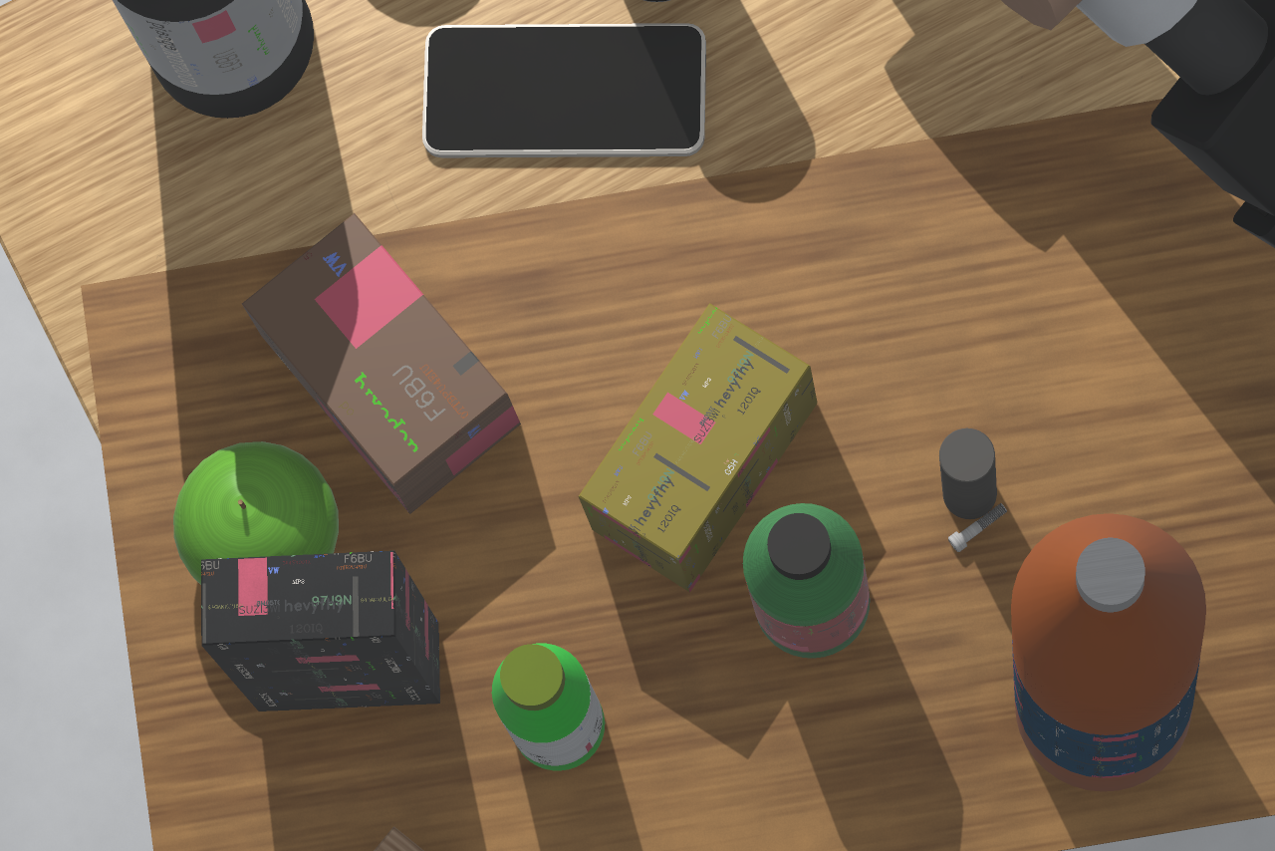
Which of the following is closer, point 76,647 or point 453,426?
point 453,426

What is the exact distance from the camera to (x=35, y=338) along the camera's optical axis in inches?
130.47

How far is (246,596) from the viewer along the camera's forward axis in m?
2.257

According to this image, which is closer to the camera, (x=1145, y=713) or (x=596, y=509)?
(x=1145, y=713)

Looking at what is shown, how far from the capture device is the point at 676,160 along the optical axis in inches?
97.33

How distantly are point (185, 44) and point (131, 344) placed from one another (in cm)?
17.6

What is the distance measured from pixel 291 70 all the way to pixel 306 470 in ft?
0.749

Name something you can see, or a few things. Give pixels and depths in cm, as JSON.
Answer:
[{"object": "bottle", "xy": [548, 707], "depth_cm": 229.0}, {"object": "box", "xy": [321, 631], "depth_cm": 225.0}]

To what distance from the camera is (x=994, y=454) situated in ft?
7.659

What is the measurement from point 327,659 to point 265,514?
0.104 meters

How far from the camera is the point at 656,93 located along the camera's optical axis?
2474 mm

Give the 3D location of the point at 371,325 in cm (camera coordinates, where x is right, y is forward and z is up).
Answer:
(-13.4, 239.5, 5.0)

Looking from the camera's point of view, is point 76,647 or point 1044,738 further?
point 76,647

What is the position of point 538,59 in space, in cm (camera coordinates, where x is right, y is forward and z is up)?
(-5.2, 248.3, 19.1)

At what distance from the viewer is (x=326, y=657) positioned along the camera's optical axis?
2289mm

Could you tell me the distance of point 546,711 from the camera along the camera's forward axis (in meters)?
2.292

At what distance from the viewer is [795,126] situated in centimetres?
247.1

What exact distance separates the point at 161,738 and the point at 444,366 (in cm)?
24.0
